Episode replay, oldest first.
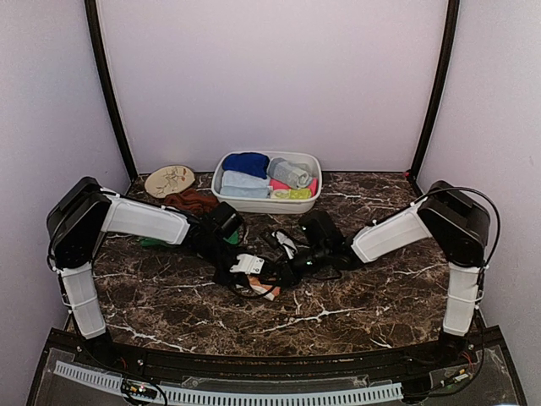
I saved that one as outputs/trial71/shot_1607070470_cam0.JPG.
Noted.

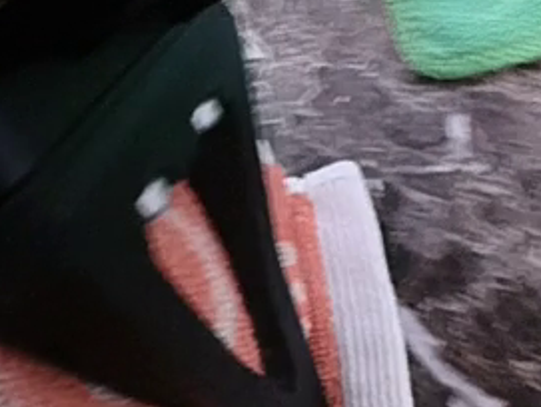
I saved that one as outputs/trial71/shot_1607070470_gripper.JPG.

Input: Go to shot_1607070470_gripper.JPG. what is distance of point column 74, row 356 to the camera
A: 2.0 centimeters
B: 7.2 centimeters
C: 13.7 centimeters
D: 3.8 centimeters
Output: B
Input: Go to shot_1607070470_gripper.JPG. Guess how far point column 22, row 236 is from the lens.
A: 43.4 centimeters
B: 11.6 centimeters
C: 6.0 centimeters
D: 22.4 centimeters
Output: C
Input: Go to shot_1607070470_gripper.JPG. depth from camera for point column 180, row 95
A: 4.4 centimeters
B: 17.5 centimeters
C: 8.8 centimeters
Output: C
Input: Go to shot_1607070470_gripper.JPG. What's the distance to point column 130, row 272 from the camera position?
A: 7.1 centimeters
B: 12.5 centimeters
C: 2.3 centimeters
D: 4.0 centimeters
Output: A
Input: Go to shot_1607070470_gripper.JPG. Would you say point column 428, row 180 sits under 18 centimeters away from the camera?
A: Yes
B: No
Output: A
